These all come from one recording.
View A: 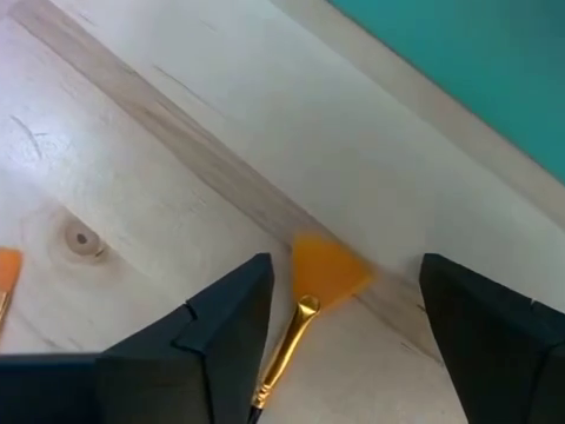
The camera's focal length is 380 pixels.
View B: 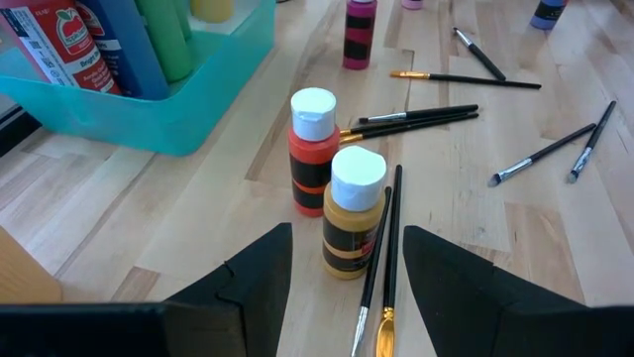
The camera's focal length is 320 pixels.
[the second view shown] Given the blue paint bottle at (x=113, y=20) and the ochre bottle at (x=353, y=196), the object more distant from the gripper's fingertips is the blue paint bottle.
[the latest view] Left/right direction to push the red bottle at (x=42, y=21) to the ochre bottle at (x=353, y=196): right.
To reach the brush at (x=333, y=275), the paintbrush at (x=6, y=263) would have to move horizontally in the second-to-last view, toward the right.
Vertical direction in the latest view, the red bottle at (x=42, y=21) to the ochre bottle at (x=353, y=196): down.
